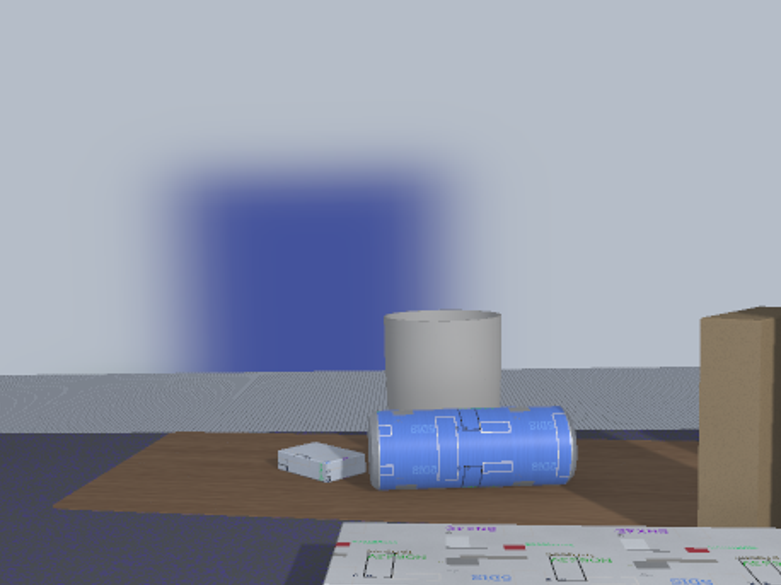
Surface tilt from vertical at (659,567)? roughly 90 deg
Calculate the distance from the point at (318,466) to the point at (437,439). roughly 9.5 cm
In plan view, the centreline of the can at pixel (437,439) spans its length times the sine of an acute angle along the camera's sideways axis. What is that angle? roughly 85 deg
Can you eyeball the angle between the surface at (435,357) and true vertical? roughly 1 deg
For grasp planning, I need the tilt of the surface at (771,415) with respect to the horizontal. roughly 90 deg
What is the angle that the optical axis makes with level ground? roughly 4 deg
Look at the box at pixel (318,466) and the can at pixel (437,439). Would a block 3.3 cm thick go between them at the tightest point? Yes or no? no
